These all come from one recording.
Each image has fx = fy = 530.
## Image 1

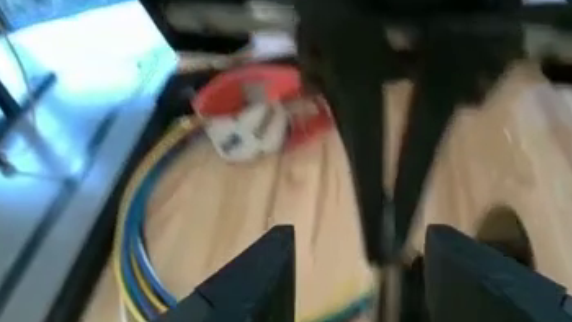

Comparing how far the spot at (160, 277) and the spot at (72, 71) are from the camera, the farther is the spot at (72, 71).
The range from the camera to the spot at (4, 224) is 2.116 metres.
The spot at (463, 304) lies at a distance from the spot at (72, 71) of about 3.367 metres.
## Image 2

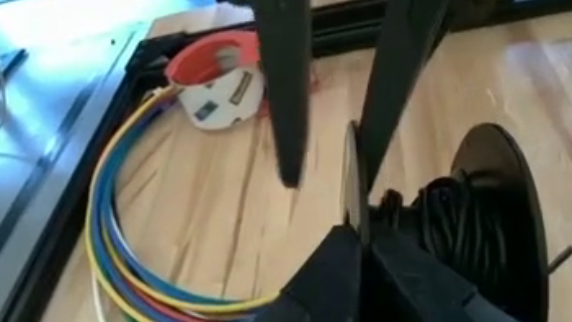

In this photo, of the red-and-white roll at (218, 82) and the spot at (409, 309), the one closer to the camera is the spot at (409, 309).
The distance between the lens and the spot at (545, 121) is 0.394 metres.
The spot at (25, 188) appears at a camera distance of 2.066 metres.
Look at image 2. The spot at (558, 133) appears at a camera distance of 0.382 metres.
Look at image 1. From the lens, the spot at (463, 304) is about 0.081 metres away.
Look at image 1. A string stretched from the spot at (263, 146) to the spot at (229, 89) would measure 0.076 metres.
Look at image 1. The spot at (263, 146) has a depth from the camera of 0.508 metres.
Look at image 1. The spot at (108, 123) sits 2.538 metres from the camera.
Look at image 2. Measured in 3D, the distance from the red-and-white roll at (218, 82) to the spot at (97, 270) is 0.186 metres.
